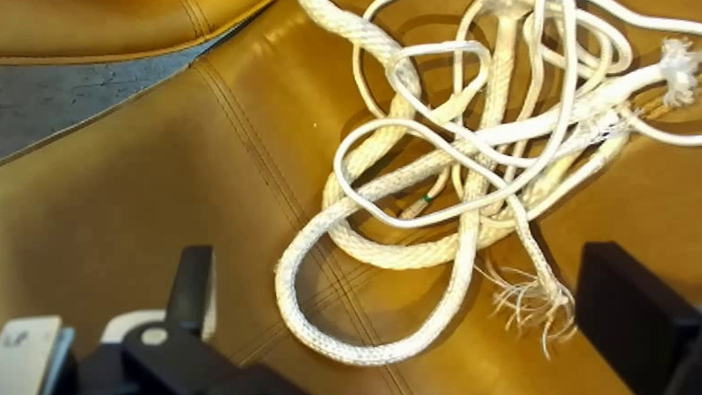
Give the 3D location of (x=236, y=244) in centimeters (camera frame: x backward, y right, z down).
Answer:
(-48.1, -8.4, 3.5)

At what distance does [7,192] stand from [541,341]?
14.51 inches

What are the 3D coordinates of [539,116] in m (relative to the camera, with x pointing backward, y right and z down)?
(-0.456, 0.123, -0.053)

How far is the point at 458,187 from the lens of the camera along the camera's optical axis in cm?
48.9

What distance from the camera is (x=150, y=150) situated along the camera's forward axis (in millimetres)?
449

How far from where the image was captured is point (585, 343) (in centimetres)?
47.9

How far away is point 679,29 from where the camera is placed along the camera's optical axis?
1.386 ft

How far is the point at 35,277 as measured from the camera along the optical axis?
36.1 cm

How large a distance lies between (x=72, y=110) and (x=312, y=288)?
0.407 metres

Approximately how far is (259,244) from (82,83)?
1.366 feet

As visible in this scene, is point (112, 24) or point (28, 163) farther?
point (112, 24)

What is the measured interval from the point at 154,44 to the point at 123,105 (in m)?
0.055

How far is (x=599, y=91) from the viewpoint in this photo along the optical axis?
44.1 centimetres

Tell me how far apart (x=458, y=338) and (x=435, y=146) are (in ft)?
0.472

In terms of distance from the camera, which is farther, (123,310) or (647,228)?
(647,228)

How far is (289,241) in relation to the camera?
514mm

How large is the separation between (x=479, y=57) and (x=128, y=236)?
26.3 centimetres

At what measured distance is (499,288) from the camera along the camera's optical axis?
0.496m

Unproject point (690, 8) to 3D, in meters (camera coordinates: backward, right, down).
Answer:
(-0.421, 0.200, -0.112)

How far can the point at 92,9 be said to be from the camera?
44.1cm

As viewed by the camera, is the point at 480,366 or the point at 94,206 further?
the point at 480,366
